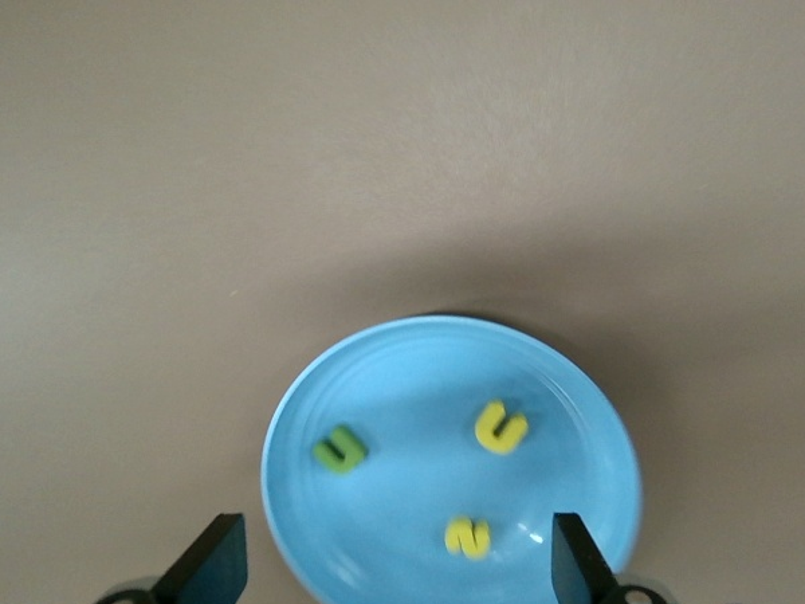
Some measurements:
Q: Tell me how far into the scene the green arch letter @ <340, 450> sits, measured from the camera. Answer in a sentence.
A: From where the picture was taken, the green arch letter @ <340, 450> is about 28.9 cm away.
Q: Where does the green arch letter @ <340, 450> sit laterally compared with the fingertips? Answer in a sentence.
A: To line the gripper up with the green arch letter @ <340, 450>, it needs to move 4.2 cm to the left.
Q: gripper-frame offset to the yellow arch letter @ <502, 427>? Answer in a sentence.
A: The arm brings its fingertips to the yellow arch letter @ <502, 427> by translating the gripper 4.6 cm to the right, 0.0 cm up and 11.1 cm forward.
Q: hand lined up w/ the blue plate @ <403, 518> to within 2.4 cm?
A: no
Q: How far forward of the tool tip is the blue plate, along the tool axis? Answer in a sentence.
A: The remaining forward travel before the fingers are even with the blue plate is 12.6 cm.
